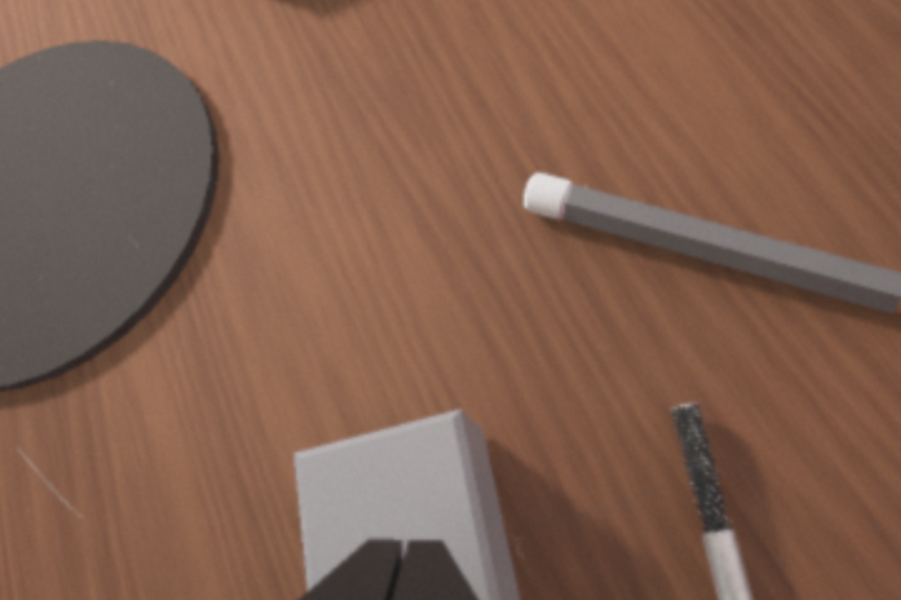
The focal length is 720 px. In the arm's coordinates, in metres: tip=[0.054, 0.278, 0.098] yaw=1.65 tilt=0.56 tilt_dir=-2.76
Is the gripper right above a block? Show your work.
Block: pixel (412, 503)
Where the gripper would land: (438, 558)
Offset right in the image ≈ -0.004 m
Offset up in the image ≈ 0.008 m
Image right, in the arm's axes = (cos(yaw), sin(yaw)) = (cos(1.65), sin(1.65)) = (-0.079, 0.997)
Image up, in the arm's axes = (-sin(yaw), cos(yaw)) = (-0.997, -0.079)
Move = offset right × image right + offset up × image up = -0.004 × (-0.079, 0.997) + 0.008 × (-0.997, -0.079) = (-0.008, -0.005) m
New position = tip + move = (0.054, 0.278) + (-0.008, -0.005) = (0.046, 0.273) m
Distance to move = √((-0.008)² + (-0.005)²) = 0.009 m
Lined up (within 0.02 m)? 0.009 < 0.02, so yes
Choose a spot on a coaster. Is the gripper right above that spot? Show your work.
Coaster: pixel (38, 217)
Where the gripper would land: (438, 558)
Offset right in the image ≈ -0.114 m
Offset up in the image ≈ 0.081 m
Image right, in the arm's axes = (cos(yaw), sin(yaw)) = (cos(1.65), sin(1.65)) = (-0.079, 0.997)
Image up, in the arm's axes = (-sin(yaw), cos(yaw)) = (-0.997, -0.079)
Move = offset right × image right + offset up × image up = -0.114 × (-0.079, 0.997) + 0.081 × (-0.997, -0.079) = (-0.072, -0.120) m
New position = tip + move = (0.054, 0.278) + (-0.072, -0.120) = (-0.018, 0.158) m
Distance to move = √((-0.072)² + (-0.120)²) = 0.140 m
Lined up (within 0.02 m)? 0.140 ≥ 0.02, so no
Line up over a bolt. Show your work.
Bolt: pixel (724, 558)
Where the gripper would land: (438, 558)
Offset right in the image ≈ 0.046 m
Offset up in the image ≈ 0.000 m
Image right, in the arm's axes = (cos(yaw), sin(yaw)) = (cos(1.65), sin(1.65)) = (-0.079, 0.997)
Image up, in the arm's axes = (-sin(yaw), cos(yaw)) = (-0.997, -0.079)
Move = offset right × image right + offset up × image up = 0.046 × (-0.079, 0.997) + 0.000 × (-0.997, -0.079) = (-0.004, 0.046) m
New position = tip + move = (0.054, 0.278) + (-0.004, 0.046) = (0.050, 0.324) m
Distance to move = √((-0.004)² + 0.046²) = 0.046 m
Lined up to begin with (within 0.02 m)? 0.046 ≥ 0.02, so no
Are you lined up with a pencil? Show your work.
Pencil: pixel (749, 252)
Where the gripper would land: (438, 558)
Offset right in the image ≈ 0.059 m
Offset up in the image ≈ 0.056 m
Image right, in the arm's axes = (cos(yaw), sin(yaw)) = (cos(1.65), sin(1.65)) = (-0.079, 0.997)
Image up, in the arm's axes = (-sin(yaw), cos(yaw)) = (-0.997, -0.079)
Move = offset right × image right + offset up × image up = 0.059 × (-0.079, 0.997) + 0.056 × (-0.997, -0.079) = (-0.060, 0.054) m
New position = tip + move = (0.054, 0.278) + (-0.060, 0.054) = (-0.006, 0.332) m
Distance to move = √((-0.060)² + 0.054²) = 0.081 m
Lined up (within 0.02 m)? 0.081 ≥ 0.02, so no
